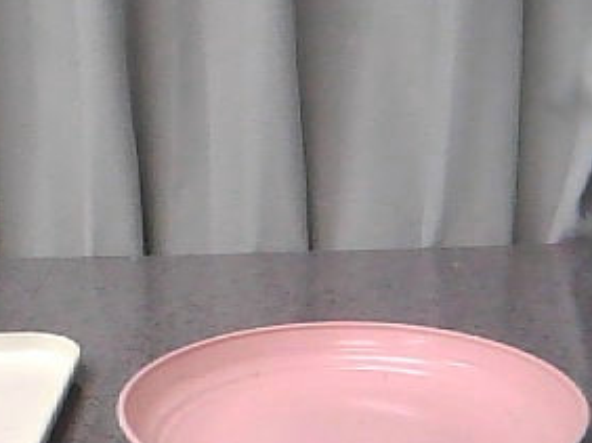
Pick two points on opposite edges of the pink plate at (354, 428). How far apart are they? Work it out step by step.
Actual size ≈ 18.8 cm
Opposite edges: (122, 428), (586, 428)
Size in pixels = 586 − 122 = 464 px
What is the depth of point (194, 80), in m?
0.788
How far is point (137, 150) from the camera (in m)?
0.801
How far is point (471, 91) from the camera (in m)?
0.762
